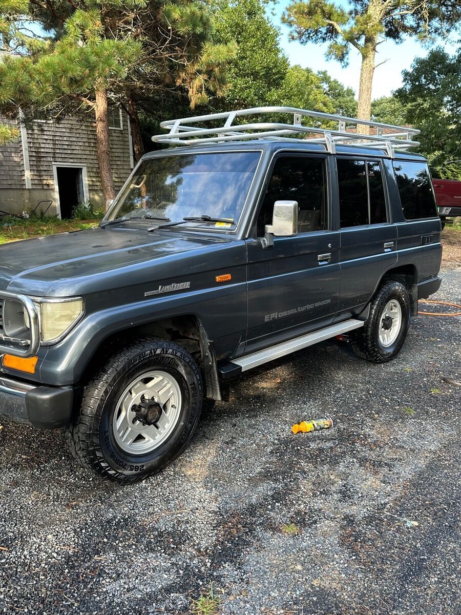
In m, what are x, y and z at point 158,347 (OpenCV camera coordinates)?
(-0.44, 0.24, 3.11)

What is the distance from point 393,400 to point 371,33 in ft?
49.1

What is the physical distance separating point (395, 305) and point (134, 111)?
1407 centimetres

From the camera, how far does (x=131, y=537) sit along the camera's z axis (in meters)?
2.73

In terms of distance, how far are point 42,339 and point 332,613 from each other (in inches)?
77.5

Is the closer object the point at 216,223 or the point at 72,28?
the point at 216,223

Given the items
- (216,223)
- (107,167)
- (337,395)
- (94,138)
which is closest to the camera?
(216,223)

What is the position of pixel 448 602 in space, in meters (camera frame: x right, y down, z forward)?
(1.01, 1.36, 2.32)

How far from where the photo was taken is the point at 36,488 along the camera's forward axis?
313 centimetres

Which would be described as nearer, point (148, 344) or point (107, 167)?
point (148, 344)

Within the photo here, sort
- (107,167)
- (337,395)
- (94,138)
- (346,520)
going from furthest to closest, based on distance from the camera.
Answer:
(94,138) > (107,167) > (337,395) > (346,520)

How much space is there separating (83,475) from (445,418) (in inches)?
114

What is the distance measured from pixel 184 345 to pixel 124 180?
17.3 metres

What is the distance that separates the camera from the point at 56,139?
1677 cm

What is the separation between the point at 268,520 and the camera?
2865 millimetres

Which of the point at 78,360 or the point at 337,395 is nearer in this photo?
the point at 78,360

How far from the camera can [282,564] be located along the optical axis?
254cm

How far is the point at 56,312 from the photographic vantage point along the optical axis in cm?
272

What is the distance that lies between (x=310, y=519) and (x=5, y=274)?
7.46 feet

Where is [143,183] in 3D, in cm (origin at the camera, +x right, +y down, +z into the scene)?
(-76, -108, 437)

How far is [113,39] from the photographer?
10383 millimetres

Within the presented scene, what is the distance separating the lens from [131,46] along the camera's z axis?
8.89 metres

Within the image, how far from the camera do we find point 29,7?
10352 mm
